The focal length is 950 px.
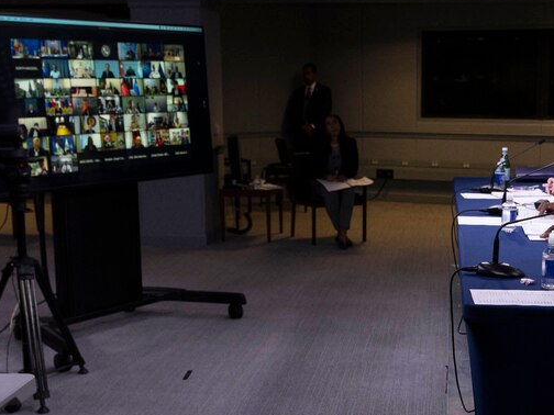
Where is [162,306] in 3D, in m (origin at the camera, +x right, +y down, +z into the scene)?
(-0.73, 0.63, 6.02)

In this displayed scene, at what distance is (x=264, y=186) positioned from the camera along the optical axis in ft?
27.5

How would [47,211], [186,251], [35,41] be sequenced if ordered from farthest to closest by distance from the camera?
1. [47,211]
2. [186,251]
3. [35,41]

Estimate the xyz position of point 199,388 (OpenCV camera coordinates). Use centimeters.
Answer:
(-36, 84, 439)

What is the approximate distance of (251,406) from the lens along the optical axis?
13.6ft

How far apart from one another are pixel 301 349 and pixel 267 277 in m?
1.95

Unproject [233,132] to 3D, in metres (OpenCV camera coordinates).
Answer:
(-0.49, -0.85, 10.82)

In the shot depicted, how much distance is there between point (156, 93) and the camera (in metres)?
5.61

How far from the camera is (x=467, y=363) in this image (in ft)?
15.4

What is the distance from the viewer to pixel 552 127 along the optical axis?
1045cm

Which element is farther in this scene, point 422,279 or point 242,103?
point 242,103

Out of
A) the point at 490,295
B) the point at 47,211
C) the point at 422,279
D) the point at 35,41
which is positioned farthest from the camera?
the point at 47,211

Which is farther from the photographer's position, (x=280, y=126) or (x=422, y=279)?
(x=280, y=126)

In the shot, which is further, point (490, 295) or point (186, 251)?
point (186, 251)

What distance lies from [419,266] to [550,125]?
13.1 ft

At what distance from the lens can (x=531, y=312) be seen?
2688mm

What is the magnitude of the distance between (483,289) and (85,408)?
201 cm

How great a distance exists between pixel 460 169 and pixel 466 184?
196 inches

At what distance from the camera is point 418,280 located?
6.73m

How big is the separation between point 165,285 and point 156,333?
4.22 feet

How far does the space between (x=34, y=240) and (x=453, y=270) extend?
3.74 metres

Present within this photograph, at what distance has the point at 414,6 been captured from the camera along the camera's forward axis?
35.9 ft

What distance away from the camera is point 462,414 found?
3923 mm
